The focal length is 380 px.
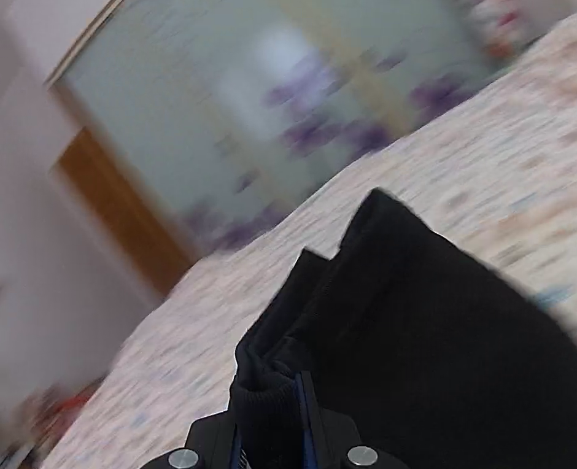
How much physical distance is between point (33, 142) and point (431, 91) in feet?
11.348

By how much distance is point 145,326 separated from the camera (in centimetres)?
110.5

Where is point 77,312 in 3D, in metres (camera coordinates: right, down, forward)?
(-1.711, 0.588, 2.686)

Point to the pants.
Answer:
[426,369]

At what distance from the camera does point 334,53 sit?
1.908m

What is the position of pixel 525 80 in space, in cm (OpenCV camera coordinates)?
(59.2, -41.1, 76.5)

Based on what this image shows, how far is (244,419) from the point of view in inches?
3.61

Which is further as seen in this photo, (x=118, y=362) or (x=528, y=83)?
(x=118, y=362)

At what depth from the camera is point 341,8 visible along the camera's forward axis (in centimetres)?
179.9

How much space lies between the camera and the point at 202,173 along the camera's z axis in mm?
2349

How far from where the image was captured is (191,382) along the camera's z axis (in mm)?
637

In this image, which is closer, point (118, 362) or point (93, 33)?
point (118, 362)

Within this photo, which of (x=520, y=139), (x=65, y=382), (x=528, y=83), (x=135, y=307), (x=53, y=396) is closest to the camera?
(x=520, y=139)

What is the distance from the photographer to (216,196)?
239.2 centimetres

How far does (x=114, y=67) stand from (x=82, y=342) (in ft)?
6.775

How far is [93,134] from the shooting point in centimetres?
239.1

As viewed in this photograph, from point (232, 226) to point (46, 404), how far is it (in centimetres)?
165.3

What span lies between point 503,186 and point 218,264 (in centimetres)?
99.4
